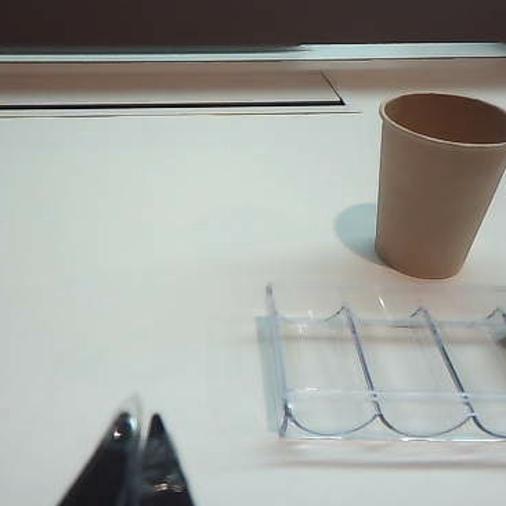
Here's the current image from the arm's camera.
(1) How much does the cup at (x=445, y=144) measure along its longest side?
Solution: I'd guess 0.109 metres.
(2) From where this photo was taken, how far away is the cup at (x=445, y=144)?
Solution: I'd estimate 0.324 metres.
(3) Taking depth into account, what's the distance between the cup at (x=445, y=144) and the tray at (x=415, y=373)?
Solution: Close to 0.116 metres.
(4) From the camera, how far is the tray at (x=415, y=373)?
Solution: I'd say 0.306 metres.
